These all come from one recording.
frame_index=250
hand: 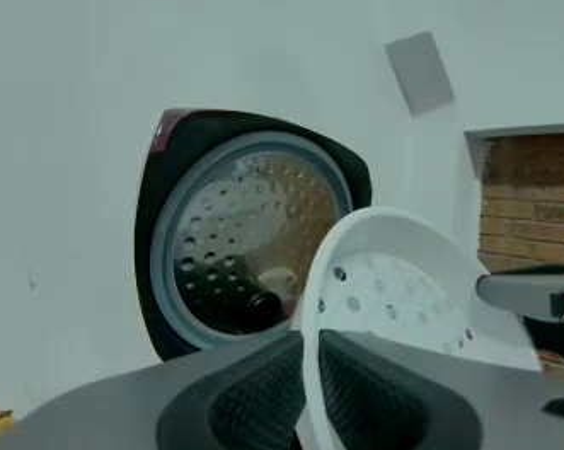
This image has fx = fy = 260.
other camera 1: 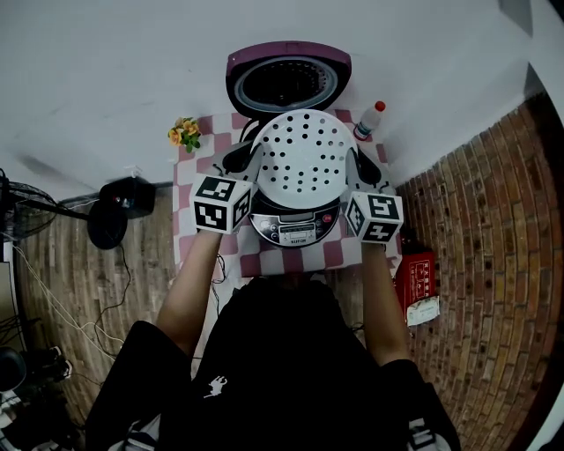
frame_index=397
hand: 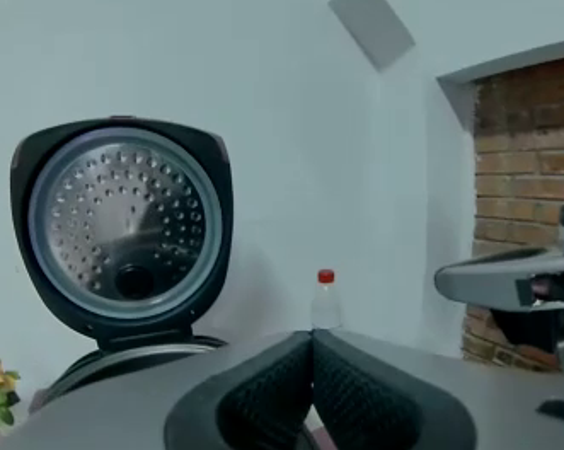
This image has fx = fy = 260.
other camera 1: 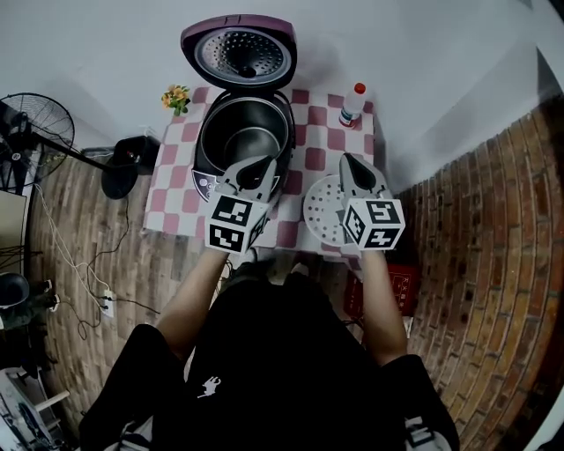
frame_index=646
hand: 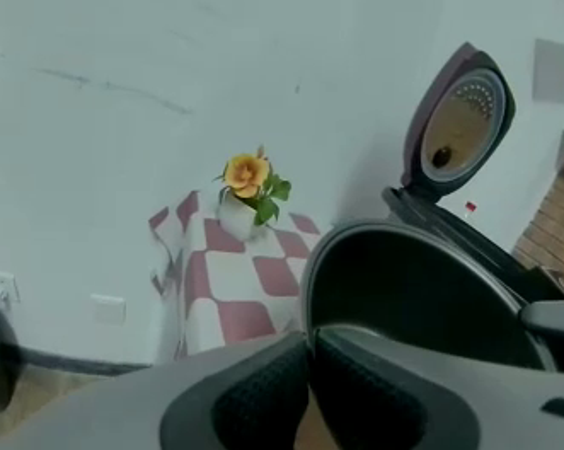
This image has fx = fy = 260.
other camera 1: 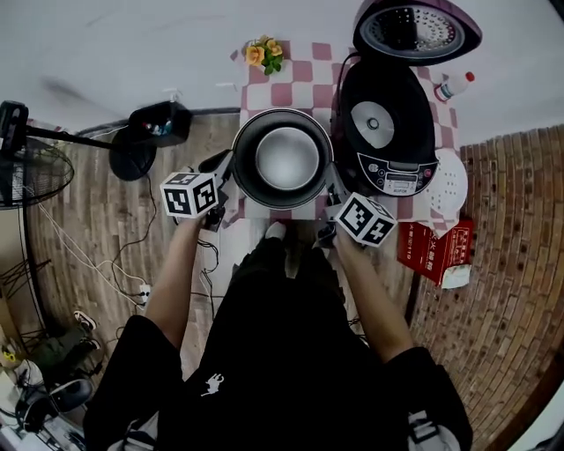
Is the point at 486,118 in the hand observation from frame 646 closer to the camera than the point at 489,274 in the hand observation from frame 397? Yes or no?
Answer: no
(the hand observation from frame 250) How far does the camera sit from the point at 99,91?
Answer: approx. 286 millimeters
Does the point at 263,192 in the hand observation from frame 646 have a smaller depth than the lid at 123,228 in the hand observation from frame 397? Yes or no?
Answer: no
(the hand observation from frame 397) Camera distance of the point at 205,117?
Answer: approx. 472 millimeters
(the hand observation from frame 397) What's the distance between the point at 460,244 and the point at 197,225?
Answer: approx. 655 millimeters
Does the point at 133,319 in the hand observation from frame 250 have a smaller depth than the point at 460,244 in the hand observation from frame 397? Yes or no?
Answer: yes
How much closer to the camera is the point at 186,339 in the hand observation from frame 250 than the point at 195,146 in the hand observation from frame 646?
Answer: 235 millimeters
